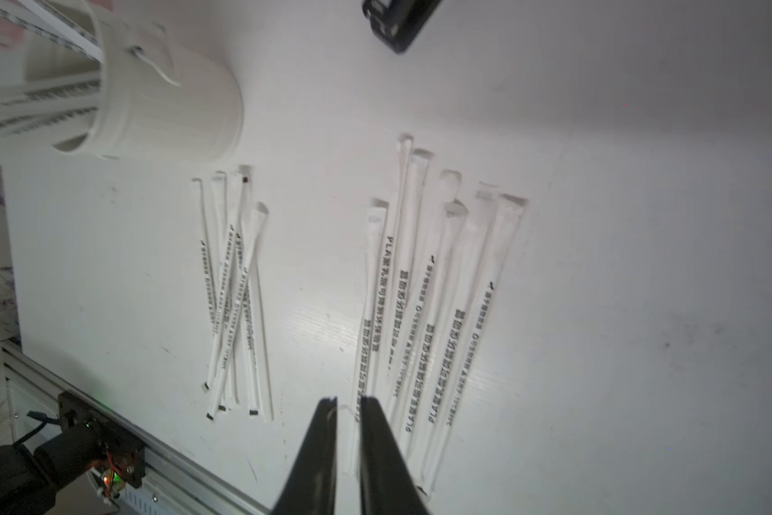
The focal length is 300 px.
Query: Suppose the gripper extends 380mm forward. Do the fingertips end up short of the point level with the storage container at 169,108?
(A) Yes
(B) No
Result: (B) No
Query: Can you tell me if the black stapler at 408,5 is right or left of the storage container at 169,108 in this shot?
(A) right
(B) left
Result: (A) right
Query: As seen in this image, should the gripper go down or up to get clear of the black stapler at 408,5?
(A) down
(B) up
Result: (A) down
Query: To bring the storage container at 169,108 over to the black stapler at 408,5, does the robot need to move it down or up in the image?
(A) down
(B) up
Result: (B) up
